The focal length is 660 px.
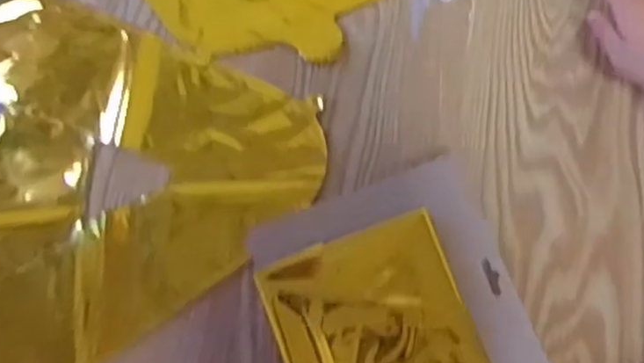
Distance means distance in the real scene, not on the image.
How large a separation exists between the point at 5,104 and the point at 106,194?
0.135 m

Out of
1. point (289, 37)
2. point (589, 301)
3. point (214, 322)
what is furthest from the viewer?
point (289, 37)

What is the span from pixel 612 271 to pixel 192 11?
43.9cm

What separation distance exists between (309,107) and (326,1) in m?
0.109

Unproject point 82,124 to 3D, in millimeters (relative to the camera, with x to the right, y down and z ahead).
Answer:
(-200, -53, 617)

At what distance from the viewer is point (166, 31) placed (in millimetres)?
638

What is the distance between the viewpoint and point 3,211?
59.9 cm

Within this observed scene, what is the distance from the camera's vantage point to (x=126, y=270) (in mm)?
568

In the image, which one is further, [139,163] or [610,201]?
[139,163]

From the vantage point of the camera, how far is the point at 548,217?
516 millimetres

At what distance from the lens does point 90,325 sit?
55.4 centimetres

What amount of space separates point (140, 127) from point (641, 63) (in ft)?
1.370

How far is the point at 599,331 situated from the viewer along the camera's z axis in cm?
48.3

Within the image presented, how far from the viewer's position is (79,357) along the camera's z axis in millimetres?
543

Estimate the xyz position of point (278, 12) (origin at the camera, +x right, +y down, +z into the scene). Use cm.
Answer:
(-3.9, -15.8, 62.0)

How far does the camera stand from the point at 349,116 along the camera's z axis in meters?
0.577

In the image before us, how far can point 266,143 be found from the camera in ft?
1.907

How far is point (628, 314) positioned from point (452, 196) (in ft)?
0.532

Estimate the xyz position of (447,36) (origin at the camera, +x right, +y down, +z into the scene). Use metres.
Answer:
(0.114, -0.131, 0.578)

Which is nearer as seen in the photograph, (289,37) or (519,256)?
(519,256)

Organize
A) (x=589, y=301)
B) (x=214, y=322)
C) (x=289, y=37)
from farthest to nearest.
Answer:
(x=289, y=37), (x=214, y=322), (x=589, y=301)

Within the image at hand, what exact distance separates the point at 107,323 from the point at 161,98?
187 mm

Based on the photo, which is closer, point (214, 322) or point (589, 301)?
point (589, 301)
